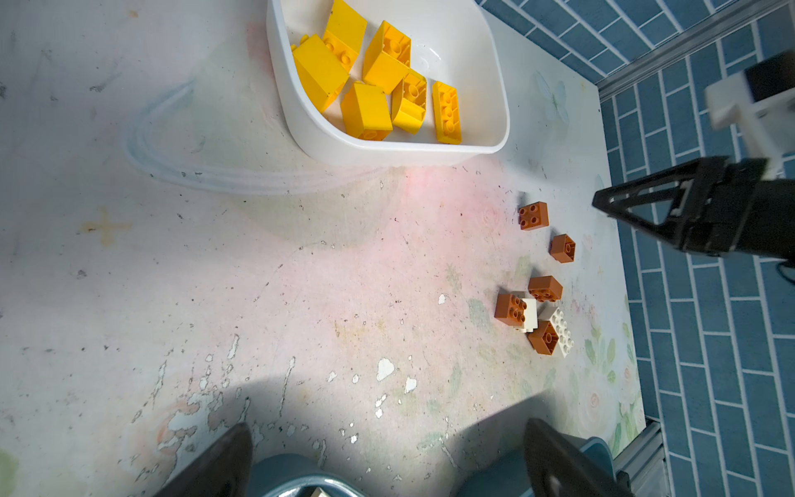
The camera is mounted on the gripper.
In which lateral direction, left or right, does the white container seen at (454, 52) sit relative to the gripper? right
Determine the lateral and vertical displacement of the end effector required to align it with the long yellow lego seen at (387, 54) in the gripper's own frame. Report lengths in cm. 0.4 cm right; 14.0 cm up
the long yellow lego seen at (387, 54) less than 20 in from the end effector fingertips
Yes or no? yes
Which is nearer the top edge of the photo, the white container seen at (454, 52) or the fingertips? the white container seen at (454, 52)
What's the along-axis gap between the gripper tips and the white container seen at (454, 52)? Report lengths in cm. roughly 35.2 cm
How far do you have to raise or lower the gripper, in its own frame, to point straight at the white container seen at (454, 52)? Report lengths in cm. 15.8 cm up
